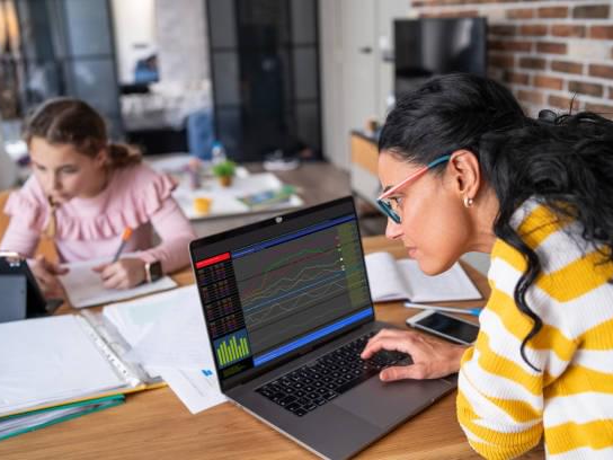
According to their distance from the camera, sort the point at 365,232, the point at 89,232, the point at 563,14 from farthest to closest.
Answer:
the point at 365,232 > the point at 563,14 > the point at 89,232

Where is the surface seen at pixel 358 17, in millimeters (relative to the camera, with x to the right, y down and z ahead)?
(424, -1716, 5502)

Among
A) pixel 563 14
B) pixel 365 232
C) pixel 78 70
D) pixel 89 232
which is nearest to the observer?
pixel 89 232

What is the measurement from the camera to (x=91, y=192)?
193cm

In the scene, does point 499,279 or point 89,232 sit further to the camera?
point 89,232

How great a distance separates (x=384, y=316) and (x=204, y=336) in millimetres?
358

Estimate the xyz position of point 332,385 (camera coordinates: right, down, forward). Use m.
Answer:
(0.04, 0.25, 1.08)

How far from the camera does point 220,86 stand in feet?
20.7

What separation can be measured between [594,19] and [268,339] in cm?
223

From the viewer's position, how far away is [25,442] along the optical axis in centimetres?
98

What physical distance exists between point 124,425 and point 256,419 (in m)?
0.20

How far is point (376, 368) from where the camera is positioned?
44.4 inches

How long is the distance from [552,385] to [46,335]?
0.90m

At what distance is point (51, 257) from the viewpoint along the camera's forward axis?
2.04 metres

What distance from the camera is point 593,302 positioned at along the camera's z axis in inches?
31.4

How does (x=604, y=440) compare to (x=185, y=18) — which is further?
(x=185, y=18)

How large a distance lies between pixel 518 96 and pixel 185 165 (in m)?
1.80

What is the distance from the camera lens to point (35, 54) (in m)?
6.11

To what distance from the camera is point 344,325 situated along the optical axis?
48.9 inches

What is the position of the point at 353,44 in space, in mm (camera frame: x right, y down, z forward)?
(391, -1550, 5694)

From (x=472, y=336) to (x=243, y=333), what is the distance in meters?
0.43

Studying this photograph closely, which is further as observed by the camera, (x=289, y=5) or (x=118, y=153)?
(x=289, y=5)

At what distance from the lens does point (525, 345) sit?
82 centimetres
